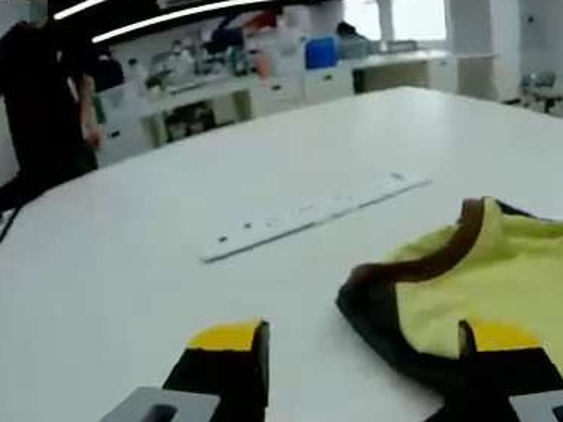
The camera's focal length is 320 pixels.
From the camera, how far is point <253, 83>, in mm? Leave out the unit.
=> 2074
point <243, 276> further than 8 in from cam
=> Yes
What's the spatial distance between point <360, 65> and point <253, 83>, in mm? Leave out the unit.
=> 889
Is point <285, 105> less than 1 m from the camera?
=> No
